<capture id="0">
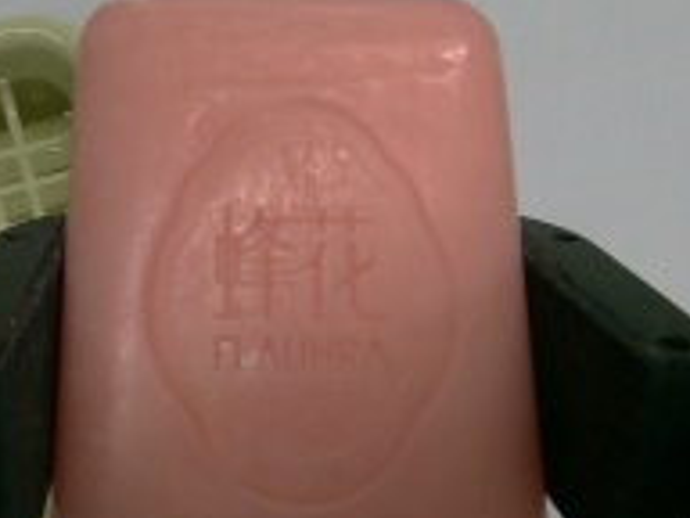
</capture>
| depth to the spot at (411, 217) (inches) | 3.3 |
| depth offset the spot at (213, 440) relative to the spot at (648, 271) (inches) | -5.7 |
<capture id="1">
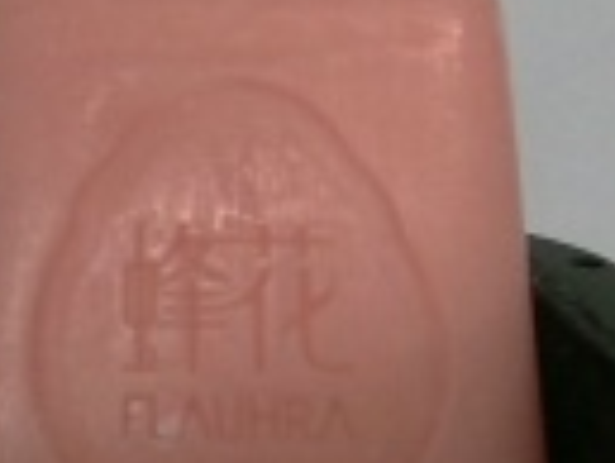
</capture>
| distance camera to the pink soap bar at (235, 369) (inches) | 3.1 |
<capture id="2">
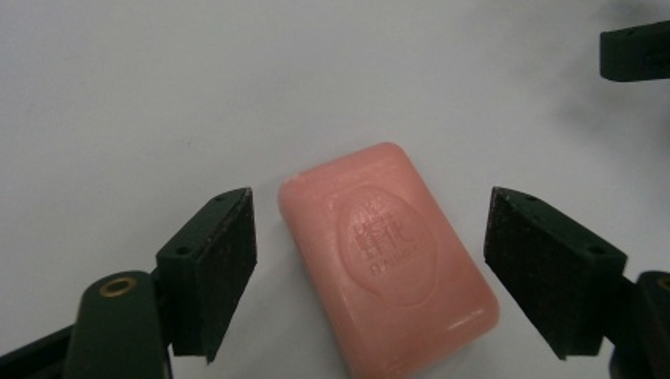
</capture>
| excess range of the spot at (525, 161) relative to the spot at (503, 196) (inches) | 2.9 |
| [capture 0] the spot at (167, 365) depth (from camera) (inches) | 3.1 |
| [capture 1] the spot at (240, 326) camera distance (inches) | 3.2 |
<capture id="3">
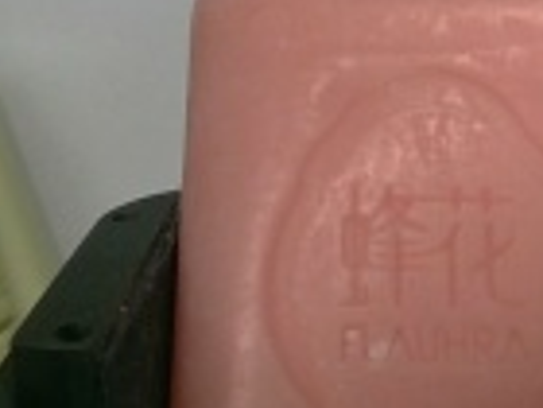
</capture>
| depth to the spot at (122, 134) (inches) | 8.7 |
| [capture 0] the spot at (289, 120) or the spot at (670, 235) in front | spot at (289, 120) |
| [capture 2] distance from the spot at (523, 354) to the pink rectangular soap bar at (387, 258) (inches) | 2.7 |
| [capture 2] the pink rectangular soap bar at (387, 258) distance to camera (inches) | 4.4 |
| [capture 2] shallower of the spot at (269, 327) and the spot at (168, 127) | spot at (269, 327) |
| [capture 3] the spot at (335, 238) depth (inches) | 3.2 |
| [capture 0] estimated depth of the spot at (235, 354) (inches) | 3.1 |
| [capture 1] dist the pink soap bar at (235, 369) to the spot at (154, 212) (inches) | 0.5 |
